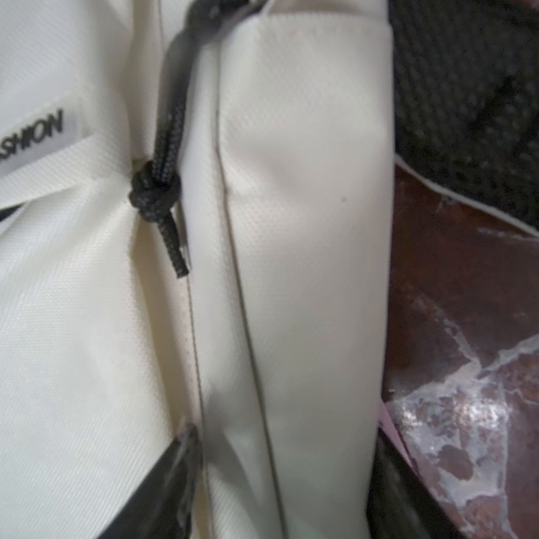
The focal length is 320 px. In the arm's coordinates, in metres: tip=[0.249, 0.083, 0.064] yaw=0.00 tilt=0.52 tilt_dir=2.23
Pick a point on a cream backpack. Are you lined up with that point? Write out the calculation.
Cream backpack: pixel (28, 363)
Where the gripper would land: (279, 438)
Error right in the picture ≈ -0.087 m
Error up in the picture ≈ 0.015 m
Picture right, in the arm's axes = (cos(yaw), sin(yaw)) = (cos(0.00), sin(0.00)) = (1.000, 0.000)
Picture up, in the arm's axes = (-sin(yaw), cos(yaw)) = (0.000, 1.000)
Move = error right × picture right + error up × picture up = -0.087 × (1.000, 0.000) + 0.015 × (0.000, 1.000) = (-0.087, 0.015) m
Goal = tip + move = (0.249, 0.083) + (-0.087, 0.015) = (0.162, 0.098) m
Length of the move = √((-0.087)² + 0.015²) = 0.088 m
Lined up (within 0.02 m)? 0.088 ≥ 0.02, so no
